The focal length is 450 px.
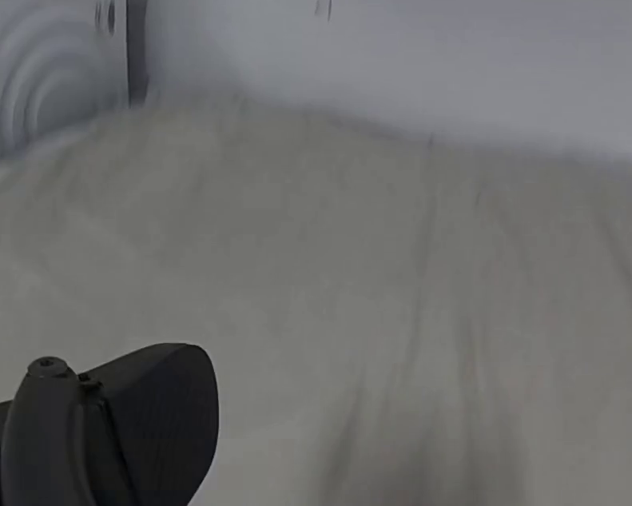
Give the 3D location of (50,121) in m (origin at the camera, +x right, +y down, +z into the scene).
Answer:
(-0.705, -0.282, 1.051)

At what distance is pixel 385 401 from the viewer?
42.2cm

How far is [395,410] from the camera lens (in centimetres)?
41.1

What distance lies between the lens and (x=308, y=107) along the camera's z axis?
48.32 inches

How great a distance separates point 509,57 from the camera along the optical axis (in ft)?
3.117

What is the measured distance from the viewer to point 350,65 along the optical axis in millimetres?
1120

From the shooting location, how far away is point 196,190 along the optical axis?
0.743m

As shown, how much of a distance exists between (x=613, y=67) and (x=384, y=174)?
0.646 m

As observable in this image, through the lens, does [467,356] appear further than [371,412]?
Yes

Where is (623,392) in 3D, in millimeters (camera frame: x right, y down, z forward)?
(299, 165, 391)

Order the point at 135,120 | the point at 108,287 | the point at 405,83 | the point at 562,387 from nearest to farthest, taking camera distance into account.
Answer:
the point at 562,387
the point at 108,287
the point at 135,120
the point at 405,83

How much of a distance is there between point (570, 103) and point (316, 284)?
2.708 ft

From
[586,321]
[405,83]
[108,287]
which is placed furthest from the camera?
[405,83]

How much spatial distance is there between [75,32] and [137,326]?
0.930m

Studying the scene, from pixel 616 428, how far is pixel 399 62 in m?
0.973

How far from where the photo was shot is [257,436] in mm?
394

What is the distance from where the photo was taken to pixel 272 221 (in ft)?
2.230

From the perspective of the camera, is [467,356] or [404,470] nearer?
[404,470]

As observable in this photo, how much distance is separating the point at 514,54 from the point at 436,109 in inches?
9.65

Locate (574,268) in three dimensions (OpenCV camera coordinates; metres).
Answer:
(0.356, 0.036, 0.574)

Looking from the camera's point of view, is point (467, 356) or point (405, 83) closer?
point (467, 356)

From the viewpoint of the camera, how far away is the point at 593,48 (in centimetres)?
85.4

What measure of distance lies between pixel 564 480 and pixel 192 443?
0.360 m
